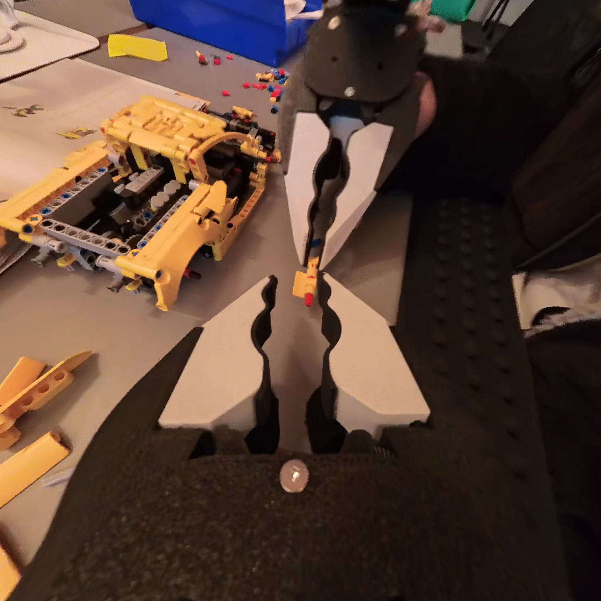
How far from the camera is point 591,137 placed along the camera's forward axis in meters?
0.219

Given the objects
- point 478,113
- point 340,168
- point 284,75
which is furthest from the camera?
point 284,75

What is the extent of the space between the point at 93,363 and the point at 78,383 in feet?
0.042

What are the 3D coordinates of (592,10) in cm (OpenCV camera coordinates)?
(84.4, -83.8, 72.9)

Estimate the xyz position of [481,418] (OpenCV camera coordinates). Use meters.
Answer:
(0.113, 0.074, 0.157)

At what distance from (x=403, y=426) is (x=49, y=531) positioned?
75 mm

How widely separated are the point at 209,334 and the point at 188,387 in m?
0.023

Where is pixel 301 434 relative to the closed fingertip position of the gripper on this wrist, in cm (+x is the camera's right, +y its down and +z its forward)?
(0.1, 9.6, 0.2)

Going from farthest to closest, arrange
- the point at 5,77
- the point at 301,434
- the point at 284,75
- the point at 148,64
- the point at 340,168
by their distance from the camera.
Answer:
1. the point at 284,75
2. the point at 148,64
3. the point at 5,77
4. the point at 340,168
5. the point at 301,434

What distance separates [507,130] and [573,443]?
0.931 feet

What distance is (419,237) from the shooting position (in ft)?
0.808

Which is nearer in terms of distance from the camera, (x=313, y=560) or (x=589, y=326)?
(x=313, y=560)

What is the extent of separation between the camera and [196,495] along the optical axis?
47 millimetres

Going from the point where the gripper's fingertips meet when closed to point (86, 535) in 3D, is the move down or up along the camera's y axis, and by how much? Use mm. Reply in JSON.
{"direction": "down", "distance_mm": 56}

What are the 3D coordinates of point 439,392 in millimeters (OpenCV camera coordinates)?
(39, 26, 71)

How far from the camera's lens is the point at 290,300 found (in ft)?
0.664

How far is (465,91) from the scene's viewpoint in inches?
9.35

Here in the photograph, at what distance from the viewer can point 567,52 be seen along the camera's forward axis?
0.749m

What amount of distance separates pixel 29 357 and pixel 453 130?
392 mm

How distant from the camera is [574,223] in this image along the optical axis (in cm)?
21.7

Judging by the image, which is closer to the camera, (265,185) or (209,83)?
(265,185)

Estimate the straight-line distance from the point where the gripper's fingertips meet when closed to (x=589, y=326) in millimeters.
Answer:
199

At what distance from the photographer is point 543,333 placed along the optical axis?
0.199 metres

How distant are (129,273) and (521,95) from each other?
0.374 meters

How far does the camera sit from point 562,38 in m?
0.774

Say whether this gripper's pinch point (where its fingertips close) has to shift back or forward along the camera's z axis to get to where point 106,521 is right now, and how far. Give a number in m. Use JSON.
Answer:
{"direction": "back", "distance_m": 0.106}

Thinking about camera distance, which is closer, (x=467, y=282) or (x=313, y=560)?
(x=313, y=560)
